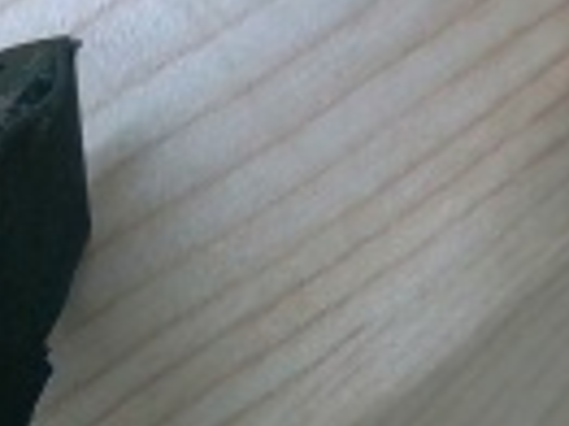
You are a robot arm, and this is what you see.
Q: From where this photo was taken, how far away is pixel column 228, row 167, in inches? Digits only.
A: 4.2
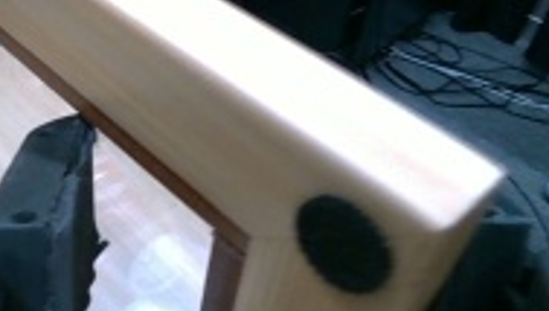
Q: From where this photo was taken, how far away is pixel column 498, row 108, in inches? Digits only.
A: 72.7
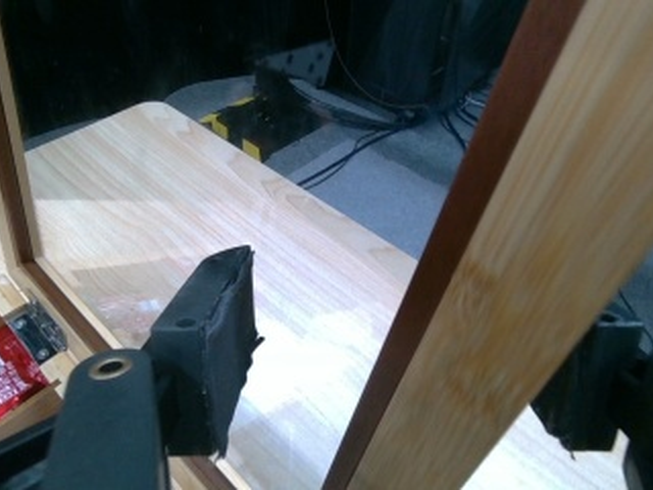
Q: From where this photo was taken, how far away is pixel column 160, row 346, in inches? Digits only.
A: 2.8
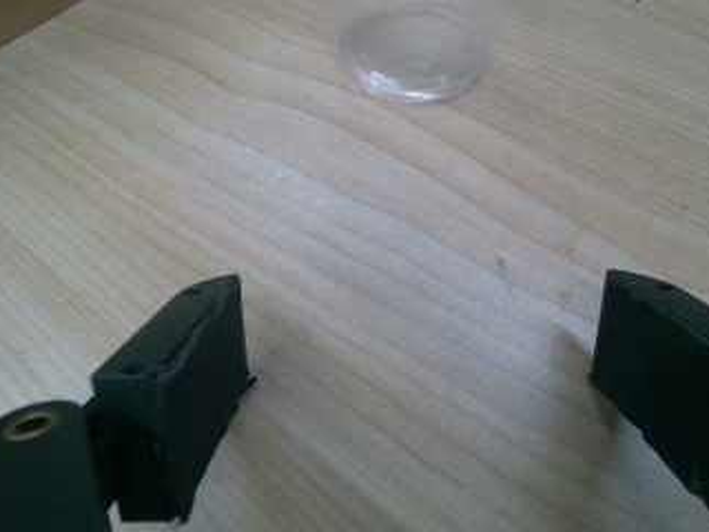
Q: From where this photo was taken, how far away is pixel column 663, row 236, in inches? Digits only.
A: 4.5
